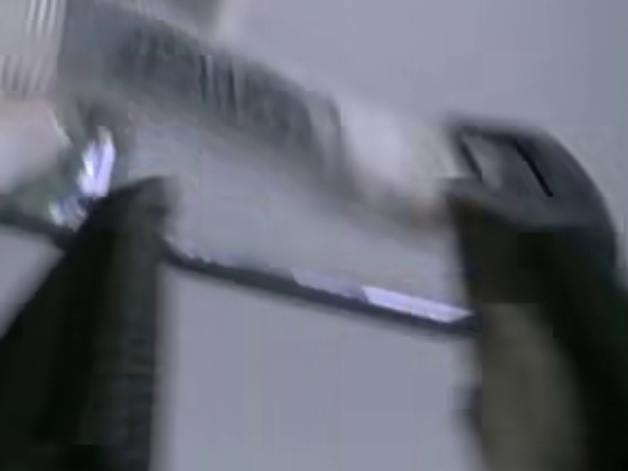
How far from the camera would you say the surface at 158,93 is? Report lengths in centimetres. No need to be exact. I'd say 10 centimetres.
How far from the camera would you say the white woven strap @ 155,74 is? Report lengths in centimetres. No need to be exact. I'd say 10 centimetres.
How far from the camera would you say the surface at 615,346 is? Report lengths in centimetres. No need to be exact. I'd say 8 centimetres.
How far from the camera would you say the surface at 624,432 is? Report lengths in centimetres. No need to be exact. I'd say 7 centimetres.
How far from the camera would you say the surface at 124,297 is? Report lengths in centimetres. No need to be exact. I'd say 8 centimetres.
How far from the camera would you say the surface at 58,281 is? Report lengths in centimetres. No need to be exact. I'd say 8 centimetres.
